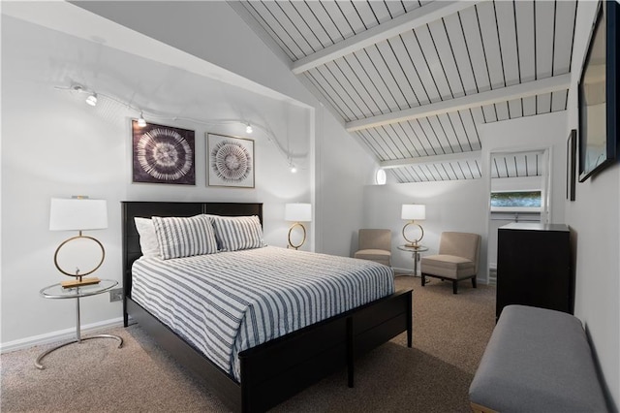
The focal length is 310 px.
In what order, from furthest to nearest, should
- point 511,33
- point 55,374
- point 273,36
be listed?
1. point 273,36
2. point 511,33
3. point 55,374

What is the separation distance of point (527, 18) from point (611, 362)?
11.6 feet

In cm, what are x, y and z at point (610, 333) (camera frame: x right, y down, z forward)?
(108, 45, 112)

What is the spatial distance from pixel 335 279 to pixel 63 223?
2075mm

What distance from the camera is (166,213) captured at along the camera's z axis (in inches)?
132

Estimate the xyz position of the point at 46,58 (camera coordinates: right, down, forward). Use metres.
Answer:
(-2.26, -1.27, 2.69)

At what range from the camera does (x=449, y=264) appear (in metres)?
4.18

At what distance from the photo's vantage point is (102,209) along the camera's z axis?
2.54m

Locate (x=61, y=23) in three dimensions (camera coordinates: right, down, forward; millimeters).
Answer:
(-2088, -1535, 2635)

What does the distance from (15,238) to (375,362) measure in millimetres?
3016

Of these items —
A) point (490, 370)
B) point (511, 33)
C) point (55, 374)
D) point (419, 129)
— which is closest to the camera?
point (490, 370)

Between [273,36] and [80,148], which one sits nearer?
[80,148]

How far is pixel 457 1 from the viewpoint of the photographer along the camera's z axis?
3.06 m

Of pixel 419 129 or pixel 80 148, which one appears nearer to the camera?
pixel 80 148

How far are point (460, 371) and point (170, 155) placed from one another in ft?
11.1

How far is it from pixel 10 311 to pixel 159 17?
286 cm

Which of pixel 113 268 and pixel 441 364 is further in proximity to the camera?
pixel 113 268

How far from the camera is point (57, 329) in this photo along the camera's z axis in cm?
275

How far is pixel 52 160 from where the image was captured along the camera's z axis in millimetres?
2713

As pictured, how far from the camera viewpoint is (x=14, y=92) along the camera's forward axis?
100 inches

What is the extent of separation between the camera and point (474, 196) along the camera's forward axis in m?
4.87

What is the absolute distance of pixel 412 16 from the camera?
3.37 metres

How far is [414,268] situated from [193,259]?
3770 mm
